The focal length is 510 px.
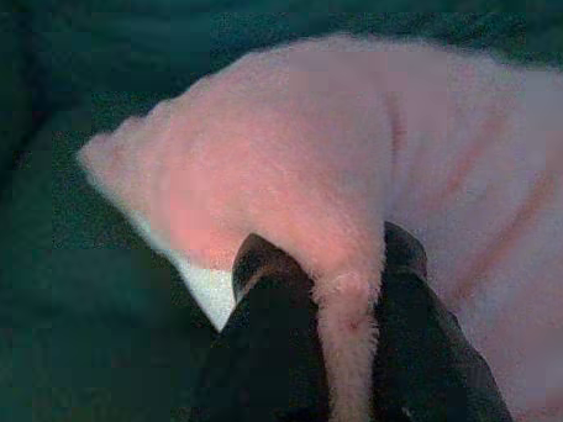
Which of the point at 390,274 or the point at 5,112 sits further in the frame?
the point at 5,112

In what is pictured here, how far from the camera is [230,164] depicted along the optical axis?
3.50 inches

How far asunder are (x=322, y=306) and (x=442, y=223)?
54mm

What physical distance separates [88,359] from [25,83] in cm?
27.9

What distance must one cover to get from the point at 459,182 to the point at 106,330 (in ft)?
0.657

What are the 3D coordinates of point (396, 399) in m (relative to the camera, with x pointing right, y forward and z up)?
(0.013, 0.056, -0.021)

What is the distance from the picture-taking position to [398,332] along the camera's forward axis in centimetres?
6.2

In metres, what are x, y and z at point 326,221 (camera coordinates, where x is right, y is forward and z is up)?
(0.007, 0.073, -0.002)

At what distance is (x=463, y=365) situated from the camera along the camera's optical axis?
59mm

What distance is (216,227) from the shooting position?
0.095 meters

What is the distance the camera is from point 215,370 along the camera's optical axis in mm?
62

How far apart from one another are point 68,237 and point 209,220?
0.241 meters

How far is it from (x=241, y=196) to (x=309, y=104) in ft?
0.073

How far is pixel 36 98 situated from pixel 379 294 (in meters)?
0.439

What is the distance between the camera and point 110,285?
276 millimetres

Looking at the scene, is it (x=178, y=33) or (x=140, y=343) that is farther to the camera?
(x=178, y=33)

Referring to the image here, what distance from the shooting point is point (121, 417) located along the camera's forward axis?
21.3 cm

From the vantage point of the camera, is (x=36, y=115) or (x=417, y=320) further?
(x=36, y=115)

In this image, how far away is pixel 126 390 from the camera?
0.734ft

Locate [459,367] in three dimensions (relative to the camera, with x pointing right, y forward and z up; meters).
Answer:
(0.021, 0.059, -0.019)

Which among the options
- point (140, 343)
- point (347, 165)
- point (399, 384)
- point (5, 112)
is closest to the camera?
point (399, 384)

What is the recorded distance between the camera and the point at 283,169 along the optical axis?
0.260 ft

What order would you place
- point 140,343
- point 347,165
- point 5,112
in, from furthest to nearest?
point 5,112
point 140,343
point 347,165
